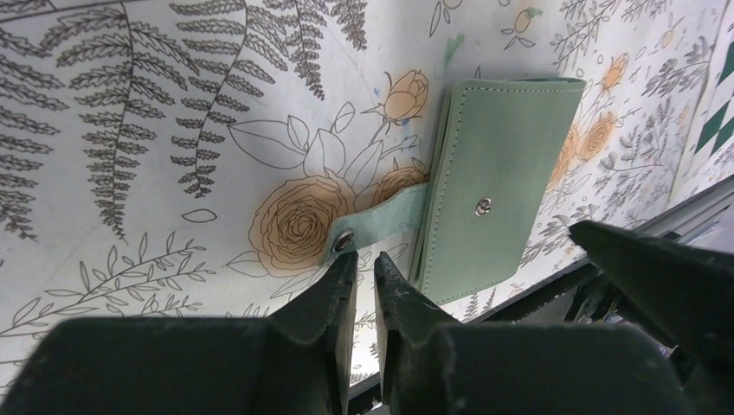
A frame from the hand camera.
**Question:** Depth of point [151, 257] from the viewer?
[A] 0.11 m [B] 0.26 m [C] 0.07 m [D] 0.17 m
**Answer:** [A]

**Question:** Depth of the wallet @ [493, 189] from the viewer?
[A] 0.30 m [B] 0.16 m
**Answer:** [B]

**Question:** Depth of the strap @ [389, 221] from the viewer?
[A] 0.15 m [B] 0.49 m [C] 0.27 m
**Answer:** [A]

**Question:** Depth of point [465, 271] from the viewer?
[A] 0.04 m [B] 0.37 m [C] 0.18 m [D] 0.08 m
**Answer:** [C]

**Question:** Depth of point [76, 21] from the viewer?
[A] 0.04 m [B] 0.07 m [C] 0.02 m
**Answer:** [B]

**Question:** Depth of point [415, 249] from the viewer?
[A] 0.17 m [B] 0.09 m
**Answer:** [A]

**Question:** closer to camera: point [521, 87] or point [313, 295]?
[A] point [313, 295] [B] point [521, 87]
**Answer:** [A]

